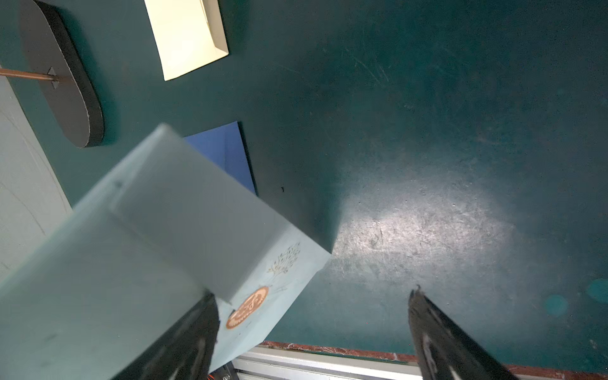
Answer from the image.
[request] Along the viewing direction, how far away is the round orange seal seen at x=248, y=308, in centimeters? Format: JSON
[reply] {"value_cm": 13.4}
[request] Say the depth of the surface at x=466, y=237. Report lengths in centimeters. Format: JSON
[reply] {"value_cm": 17.9}
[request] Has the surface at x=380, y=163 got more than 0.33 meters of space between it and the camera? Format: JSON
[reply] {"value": false}
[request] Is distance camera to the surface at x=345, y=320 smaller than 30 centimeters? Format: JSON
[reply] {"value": true}
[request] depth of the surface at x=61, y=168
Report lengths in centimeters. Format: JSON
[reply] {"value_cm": 47.7}
